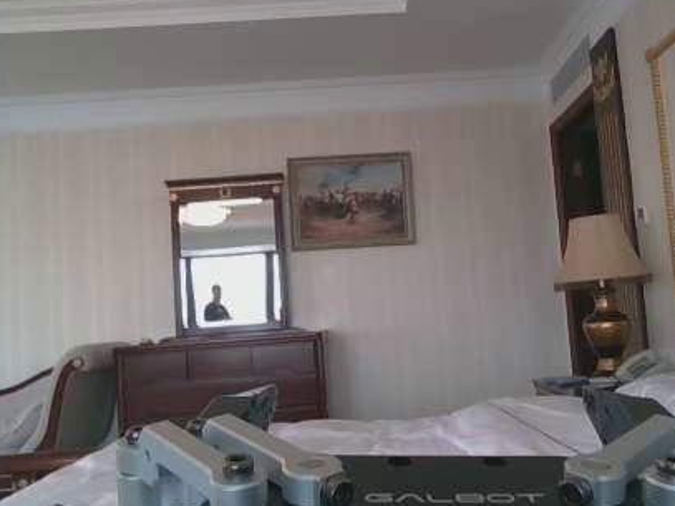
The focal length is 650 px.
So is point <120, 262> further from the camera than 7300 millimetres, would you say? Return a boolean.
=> False
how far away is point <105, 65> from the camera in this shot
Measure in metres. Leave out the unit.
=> 3.874
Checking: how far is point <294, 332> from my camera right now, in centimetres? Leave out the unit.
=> 372.9
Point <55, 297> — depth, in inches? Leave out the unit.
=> 168.3
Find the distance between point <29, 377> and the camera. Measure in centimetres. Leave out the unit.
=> 422.8
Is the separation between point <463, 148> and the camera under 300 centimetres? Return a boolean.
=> False
